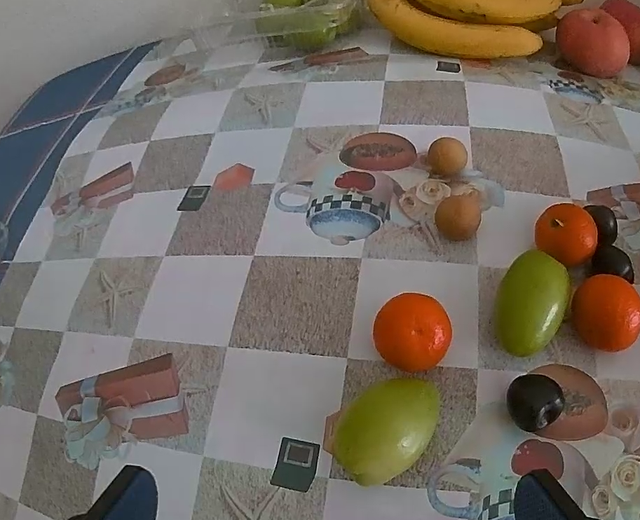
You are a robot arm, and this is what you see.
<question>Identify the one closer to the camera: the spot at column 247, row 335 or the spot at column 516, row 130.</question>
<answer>spot at column 247, row 335</answer>
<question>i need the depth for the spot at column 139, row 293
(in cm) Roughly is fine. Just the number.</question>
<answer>26</answer>
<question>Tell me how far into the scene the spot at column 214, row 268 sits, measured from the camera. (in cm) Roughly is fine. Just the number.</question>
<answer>26</answer>
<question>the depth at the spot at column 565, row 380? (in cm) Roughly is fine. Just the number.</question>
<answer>18</answer>
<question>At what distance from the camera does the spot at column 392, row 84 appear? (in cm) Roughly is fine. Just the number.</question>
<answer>34</answer>
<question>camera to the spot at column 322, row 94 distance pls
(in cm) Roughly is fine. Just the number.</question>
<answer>34</answer>
